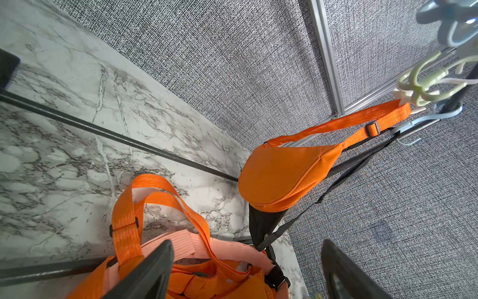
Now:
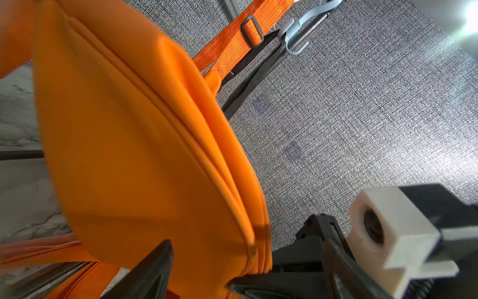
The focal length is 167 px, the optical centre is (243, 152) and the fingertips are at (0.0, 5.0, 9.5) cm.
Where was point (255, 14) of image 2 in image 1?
[378, 120]
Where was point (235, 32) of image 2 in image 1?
[360, 127]
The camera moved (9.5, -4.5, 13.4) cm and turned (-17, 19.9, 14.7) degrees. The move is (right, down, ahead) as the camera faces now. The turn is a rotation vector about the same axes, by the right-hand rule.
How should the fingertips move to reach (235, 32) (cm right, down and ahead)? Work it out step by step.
Match in image 1: (360, 127)
Lens distortion: small
Without the rotation = (360, 127) rotated by (17, -19.9, -14.7) degrees = (281, 59)
Disparity in x = 281 − 235 = 46 px
Pixels from centre = 281 − 243 = 38 px
Depth = (focal length × move right − pixels from centre × move ahead) ÷ disparity = (167 × 9.5 − 38 × 13.4) ÷ 46 = (1586.5 − 509.2) ÷ 46 = 1077.3 ÷ 46 = 23.4 cm
Right of the camera ≈ -1.2 cm
Down from the camera ≈ -15.8 cm
Offset = (right, down, depth) − fingertips = (-1.2, -15.8, 23.4) − (0.0, 5.0, 9.5) = (-1.2, -20.8, 13.9) cm
Is that point where the fingertips would close? no
